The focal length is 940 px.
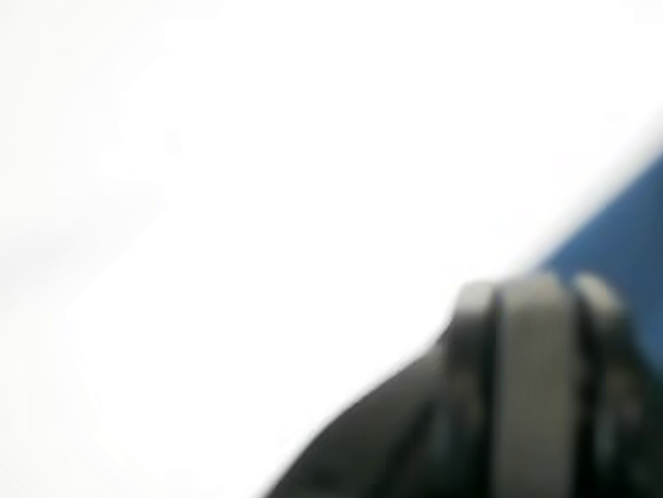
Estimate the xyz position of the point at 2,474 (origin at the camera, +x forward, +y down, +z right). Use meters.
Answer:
(0.311, 0.072, -0.101)

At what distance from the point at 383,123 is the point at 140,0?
89 millimetres

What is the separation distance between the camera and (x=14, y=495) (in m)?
0.307

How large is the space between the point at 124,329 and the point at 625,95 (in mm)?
156

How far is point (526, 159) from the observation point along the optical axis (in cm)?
19.6

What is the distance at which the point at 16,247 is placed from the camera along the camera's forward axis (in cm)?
30.9

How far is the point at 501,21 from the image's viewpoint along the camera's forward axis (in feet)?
0.665

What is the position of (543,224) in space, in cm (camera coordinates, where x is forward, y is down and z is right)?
(19.1, -0.5, 4.4)

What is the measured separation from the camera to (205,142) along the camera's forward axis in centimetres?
25.8

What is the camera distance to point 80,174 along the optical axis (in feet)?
0.951

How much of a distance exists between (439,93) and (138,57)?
0.322ft

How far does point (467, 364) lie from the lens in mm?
99

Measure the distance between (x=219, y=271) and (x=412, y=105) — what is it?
0.229 feet

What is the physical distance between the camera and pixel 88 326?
0.285 m

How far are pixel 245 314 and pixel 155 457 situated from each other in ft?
0.172

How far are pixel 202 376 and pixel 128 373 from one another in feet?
0.093

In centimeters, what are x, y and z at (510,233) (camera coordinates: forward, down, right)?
(19.6, -0.3, 3.8)

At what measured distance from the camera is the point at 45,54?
0.301 metres
